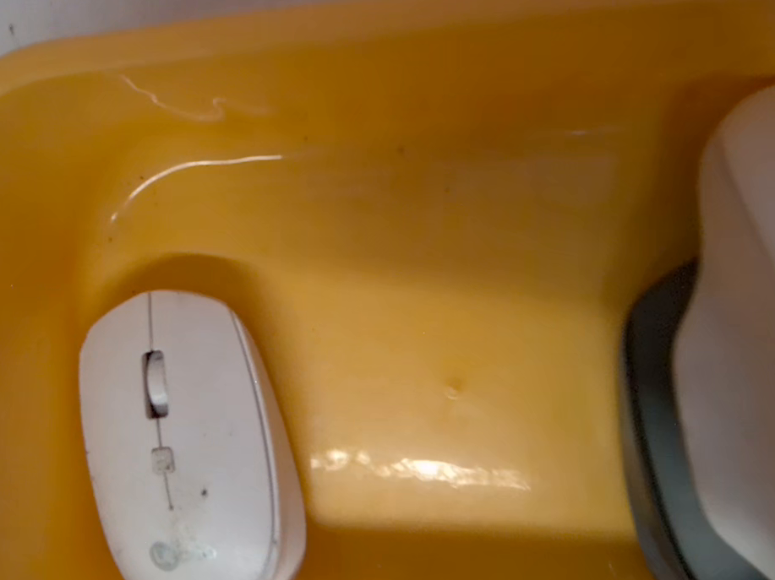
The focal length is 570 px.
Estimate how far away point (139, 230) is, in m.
0.176
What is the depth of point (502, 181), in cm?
15.7
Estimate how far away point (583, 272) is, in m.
0.159
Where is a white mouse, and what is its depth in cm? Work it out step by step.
Position in the image: (191, 463)
Edge pixels: (91, 479), (284, 430)
Size in pixels = sqrt((284 - 91)^2 + (479 - 430)^2) = 199 px
Real size: about 5.8 cm
Distance = focal length * real size / size in pixels = 570 * 5.8 / 199 = 16.6 cm
